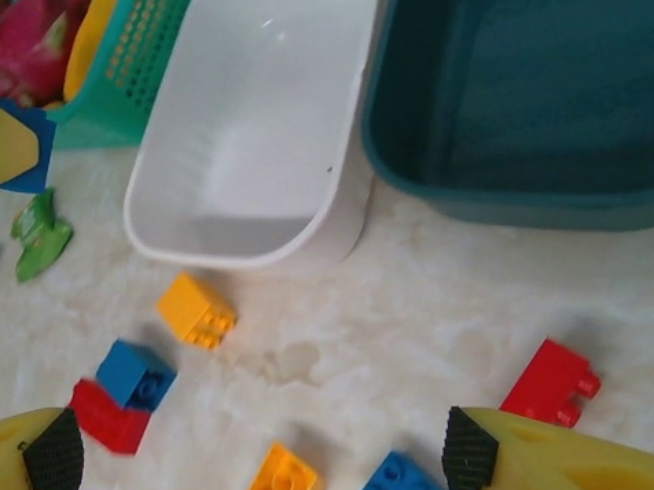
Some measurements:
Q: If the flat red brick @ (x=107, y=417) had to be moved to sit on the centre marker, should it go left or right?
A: right
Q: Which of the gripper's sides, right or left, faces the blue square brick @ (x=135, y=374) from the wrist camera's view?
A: left
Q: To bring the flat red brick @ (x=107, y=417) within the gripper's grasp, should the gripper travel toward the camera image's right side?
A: no
